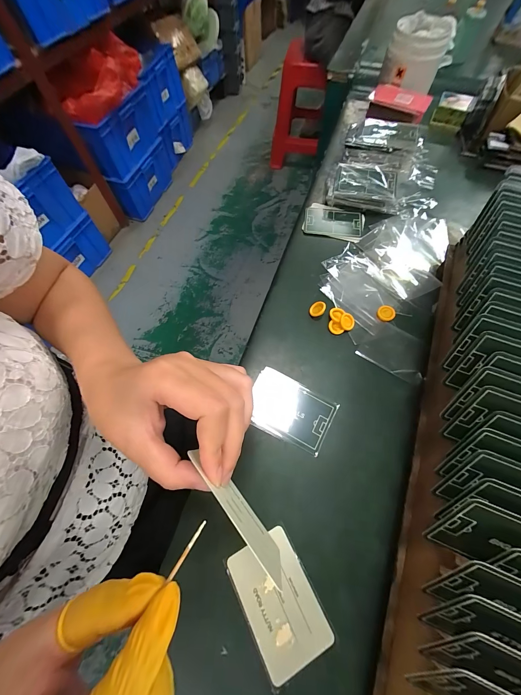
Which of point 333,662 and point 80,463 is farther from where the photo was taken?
point 80,463

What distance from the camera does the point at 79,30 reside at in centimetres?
93.0

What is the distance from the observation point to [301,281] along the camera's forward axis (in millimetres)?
338

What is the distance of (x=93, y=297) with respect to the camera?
0.916 ft

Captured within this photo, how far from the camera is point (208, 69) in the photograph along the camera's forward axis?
65.79 inches

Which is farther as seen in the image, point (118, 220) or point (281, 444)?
point (118, 220)

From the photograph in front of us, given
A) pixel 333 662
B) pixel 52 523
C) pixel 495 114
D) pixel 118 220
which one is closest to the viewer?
pixel 333 662

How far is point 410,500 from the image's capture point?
0.715 ft

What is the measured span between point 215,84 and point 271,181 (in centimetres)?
83.2

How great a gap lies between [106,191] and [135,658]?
5.394 feet

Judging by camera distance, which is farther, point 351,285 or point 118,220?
point 118,220

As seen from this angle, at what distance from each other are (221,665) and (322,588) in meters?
0.09

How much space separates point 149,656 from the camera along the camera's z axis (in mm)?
101

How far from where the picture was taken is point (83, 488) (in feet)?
0.92

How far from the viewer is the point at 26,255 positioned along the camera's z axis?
0.20 meters

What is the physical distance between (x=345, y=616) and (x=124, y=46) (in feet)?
6.24

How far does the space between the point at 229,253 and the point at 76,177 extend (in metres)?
0.80

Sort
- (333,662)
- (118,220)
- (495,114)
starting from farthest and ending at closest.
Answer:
(118,220) > (495,114) > (333,662)

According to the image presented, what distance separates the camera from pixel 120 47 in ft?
3.69

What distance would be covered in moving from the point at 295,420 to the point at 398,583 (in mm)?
142

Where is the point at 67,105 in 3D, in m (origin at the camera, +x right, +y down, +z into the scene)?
(-0.752, -0.944, 1.001)

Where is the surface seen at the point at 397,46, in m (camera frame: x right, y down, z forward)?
(0.229, -0.502, 0.427)

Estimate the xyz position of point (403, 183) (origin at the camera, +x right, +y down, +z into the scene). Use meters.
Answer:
(0.220, -0.254, 0.396)
